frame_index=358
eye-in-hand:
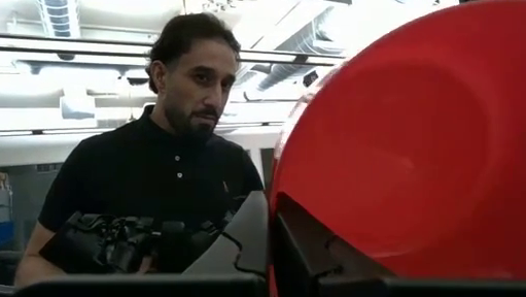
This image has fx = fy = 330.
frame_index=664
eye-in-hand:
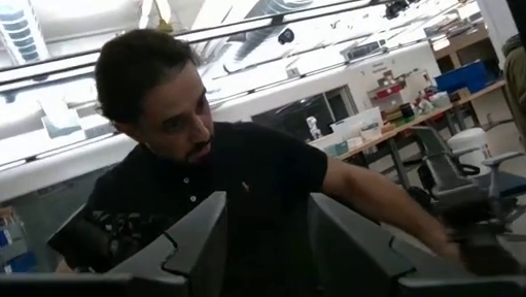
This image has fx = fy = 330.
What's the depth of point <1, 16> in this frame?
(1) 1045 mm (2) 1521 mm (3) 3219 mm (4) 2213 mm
4
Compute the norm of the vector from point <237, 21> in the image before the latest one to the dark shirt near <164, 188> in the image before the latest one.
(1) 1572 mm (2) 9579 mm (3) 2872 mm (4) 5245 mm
3
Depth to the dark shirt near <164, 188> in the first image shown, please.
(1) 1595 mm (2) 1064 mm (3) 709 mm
3
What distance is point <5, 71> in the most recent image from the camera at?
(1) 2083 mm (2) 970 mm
1
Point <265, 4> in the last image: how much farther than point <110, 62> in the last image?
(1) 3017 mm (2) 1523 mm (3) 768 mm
1
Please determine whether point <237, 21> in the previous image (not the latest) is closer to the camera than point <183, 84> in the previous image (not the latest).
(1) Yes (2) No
2
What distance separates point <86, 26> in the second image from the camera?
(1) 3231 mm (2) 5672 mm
1
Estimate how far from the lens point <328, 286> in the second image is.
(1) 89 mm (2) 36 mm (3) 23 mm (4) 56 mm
1
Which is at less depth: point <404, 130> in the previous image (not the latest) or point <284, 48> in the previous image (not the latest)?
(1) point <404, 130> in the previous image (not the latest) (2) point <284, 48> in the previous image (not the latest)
1
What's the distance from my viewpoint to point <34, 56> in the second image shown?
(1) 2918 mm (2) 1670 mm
1
